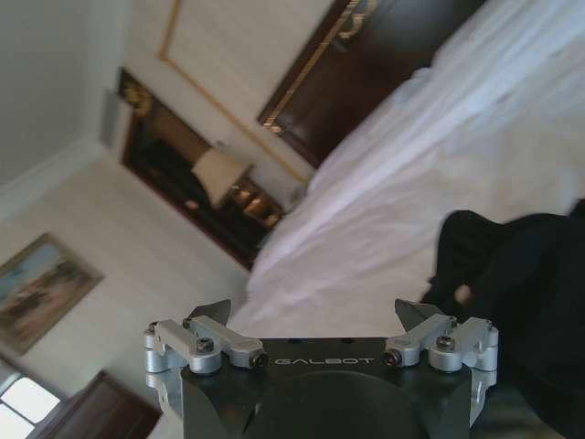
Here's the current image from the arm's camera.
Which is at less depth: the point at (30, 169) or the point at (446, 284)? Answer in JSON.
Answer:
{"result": "point at (446, 284)"}
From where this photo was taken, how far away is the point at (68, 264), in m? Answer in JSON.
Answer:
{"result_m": 3.01}
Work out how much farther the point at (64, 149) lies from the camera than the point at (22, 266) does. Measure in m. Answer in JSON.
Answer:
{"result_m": 0.49}
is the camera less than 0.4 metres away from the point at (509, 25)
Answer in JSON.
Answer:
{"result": false}
